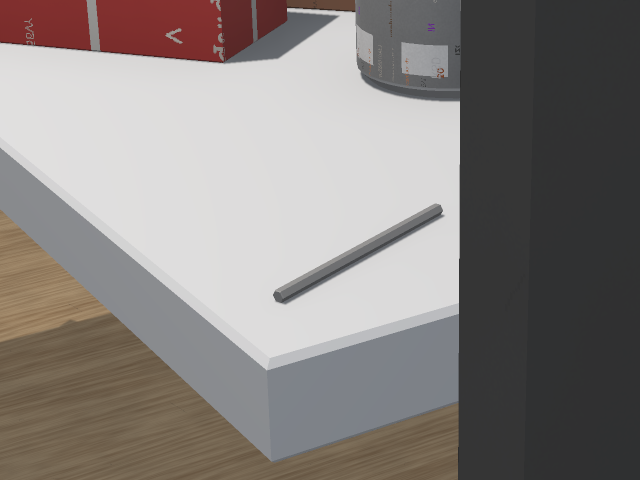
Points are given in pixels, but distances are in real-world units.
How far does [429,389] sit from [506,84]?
175 millimetres

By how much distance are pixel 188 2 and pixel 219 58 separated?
25mm

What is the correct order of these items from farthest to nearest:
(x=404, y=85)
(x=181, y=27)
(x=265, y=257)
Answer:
(x=181, y=27) > (x=404, y=85) > (x=265, y=257)

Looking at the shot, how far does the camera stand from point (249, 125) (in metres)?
0.55

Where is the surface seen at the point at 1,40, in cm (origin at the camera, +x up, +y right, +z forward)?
(8.4, -13.4, 65.3)

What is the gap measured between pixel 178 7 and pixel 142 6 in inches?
0.64

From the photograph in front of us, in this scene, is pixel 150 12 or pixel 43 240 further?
pixel 150 12

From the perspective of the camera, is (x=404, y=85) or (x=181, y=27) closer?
(x=404, y=85)

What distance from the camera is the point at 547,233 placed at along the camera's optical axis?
0.26m

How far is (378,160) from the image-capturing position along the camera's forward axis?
511 mm

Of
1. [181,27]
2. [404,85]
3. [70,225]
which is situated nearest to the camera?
[70,225]

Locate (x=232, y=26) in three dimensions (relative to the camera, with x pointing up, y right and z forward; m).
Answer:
(0.085, -0.035, 0.620)

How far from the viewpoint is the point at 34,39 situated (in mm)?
647

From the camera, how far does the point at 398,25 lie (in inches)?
22.06

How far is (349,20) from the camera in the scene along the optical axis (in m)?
0.67

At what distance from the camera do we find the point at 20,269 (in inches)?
79.97

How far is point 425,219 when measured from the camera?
45.8 cm

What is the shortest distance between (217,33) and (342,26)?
71 mm

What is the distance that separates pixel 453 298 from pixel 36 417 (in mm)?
1315

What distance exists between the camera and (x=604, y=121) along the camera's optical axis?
0.831 feet

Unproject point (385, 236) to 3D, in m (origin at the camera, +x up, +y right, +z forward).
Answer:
(0.001, 0.019, 0.445)

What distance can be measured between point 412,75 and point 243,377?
20.0cm

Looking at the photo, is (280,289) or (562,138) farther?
(280,289)
